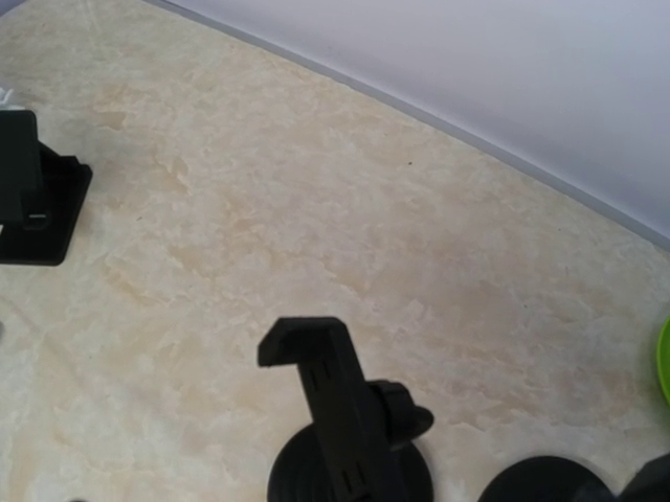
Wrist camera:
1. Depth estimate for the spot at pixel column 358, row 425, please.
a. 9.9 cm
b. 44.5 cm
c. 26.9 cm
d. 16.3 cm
d. 16.3 cm
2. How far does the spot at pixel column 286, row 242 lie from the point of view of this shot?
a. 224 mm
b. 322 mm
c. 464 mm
c. 464 mm
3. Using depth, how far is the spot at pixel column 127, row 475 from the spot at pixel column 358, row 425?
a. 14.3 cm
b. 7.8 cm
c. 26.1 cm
c. 26.1 cm
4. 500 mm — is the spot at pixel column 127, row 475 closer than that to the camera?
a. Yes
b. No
a. Yes
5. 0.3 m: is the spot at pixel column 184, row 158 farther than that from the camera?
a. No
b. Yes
b. Yes
